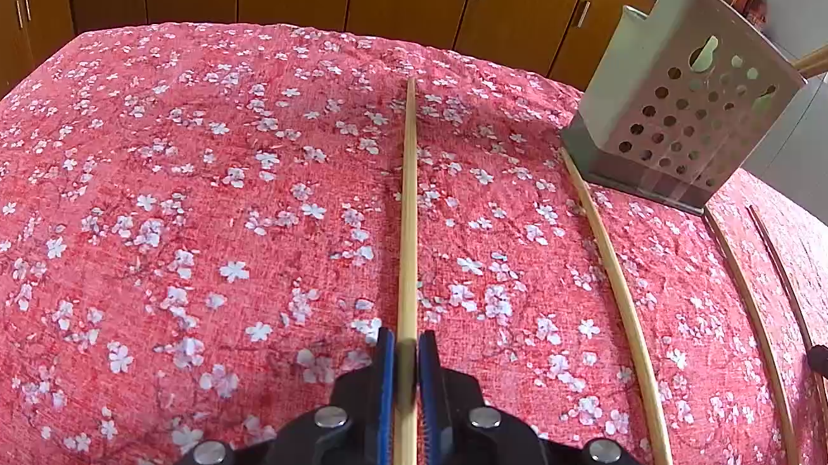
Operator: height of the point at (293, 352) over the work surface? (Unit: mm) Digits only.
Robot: 0
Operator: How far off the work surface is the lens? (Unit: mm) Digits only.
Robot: 125
